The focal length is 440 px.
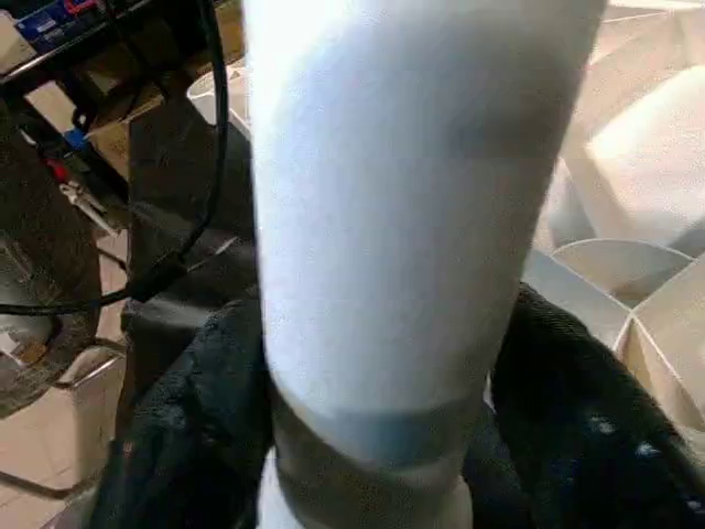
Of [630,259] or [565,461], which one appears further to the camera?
[630,259]

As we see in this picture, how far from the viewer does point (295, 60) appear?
0.052 m

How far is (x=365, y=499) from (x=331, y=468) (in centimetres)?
1.0

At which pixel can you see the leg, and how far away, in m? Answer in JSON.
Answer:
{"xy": [408, 220], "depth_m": 0.056}

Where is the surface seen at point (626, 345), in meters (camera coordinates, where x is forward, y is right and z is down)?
(0.168, 0.107, 0.030)

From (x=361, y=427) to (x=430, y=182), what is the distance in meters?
0.043

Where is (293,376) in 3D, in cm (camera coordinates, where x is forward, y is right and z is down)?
(7.4, -1.0, 1.8)

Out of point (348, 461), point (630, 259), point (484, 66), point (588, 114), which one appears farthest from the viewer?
point (588, 114)

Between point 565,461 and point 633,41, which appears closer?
point 565,461

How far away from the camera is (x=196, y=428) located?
6.2 cm

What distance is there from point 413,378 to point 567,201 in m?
0.214

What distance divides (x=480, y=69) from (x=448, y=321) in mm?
34

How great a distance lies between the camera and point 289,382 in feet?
0.248

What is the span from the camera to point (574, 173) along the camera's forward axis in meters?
0.254

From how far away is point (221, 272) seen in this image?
1.030 feet

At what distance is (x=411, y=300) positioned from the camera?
2.42 inches

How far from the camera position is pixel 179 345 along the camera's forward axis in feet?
0.904

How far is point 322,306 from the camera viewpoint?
65mm
